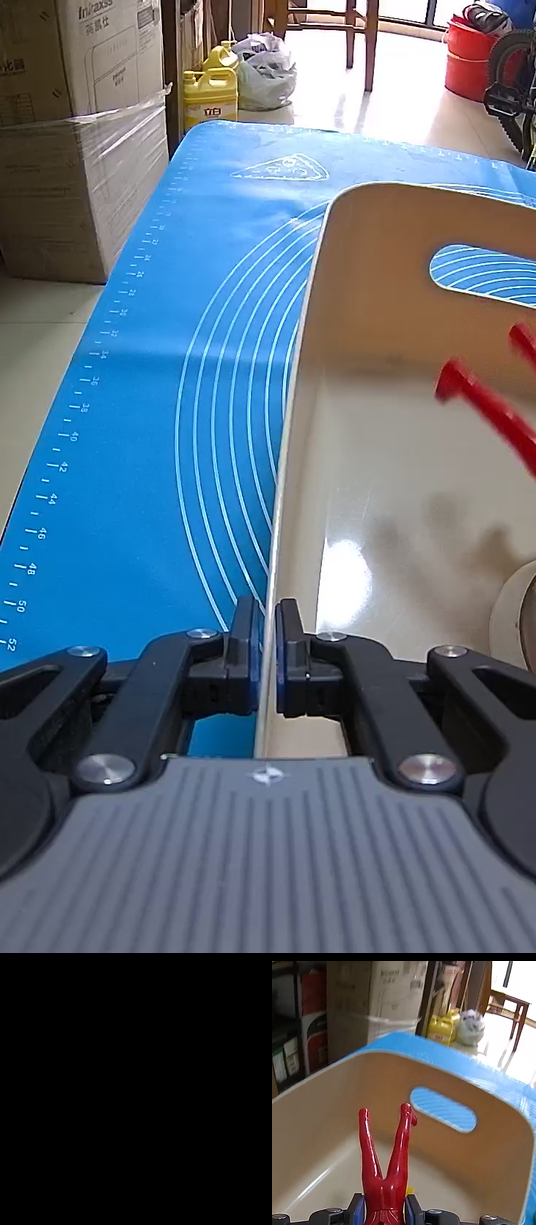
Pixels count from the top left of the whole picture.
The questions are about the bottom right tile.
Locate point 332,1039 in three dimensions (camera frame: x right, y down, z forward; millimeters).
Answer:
(-322, -255, 1111)

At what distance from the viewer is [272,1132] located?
0.192 m

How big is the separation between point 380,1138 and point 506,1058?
66.55 inches

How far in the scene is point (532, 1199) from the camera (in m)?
0.278

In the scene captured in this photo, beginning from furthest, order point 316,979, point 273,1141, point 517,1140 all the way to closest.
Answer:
point 316,979 > point 517,1140 > point 273,1141

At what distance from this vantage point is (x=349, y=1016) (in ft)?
3.248

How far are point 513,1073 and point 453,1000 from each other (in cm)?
66.4

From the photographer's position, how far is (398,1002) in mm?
1041

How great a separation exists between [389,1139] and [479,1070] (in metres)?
0.299

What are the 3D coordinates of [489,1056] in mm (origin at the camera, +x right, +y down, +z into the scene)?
(609, -280, 1719)

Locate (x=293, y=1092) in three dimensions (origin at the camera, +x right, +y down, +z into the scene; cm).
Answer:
(-9.5, -0.3, 20.3)

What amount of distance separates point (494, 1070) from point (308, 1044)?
867 mm

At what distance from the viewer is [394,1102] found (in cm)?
29.9

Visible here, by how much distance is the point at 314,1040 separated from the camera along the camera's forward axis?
3.665ft

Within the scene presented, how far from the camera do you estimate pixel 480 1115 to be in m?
0.254

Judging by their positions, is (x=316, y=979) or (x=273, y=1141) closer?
(x=273, y=1141)

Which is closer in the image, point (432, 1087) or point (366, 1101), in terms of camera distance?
point (432, 1087)

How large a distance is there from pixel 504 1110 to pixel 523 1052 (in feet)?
6.485

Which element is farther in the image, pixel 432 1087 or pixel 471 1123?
pixel 471 1123

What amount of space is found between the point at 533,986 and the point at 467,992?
4.326 feet

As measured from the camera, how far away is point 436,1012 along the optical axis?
1.546m

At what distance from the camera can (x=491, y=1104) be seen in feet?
0.798

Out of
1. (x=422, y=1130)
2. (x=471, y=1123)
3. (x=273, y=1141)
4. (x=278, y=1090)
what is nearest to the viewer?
(x=273, y=1141)
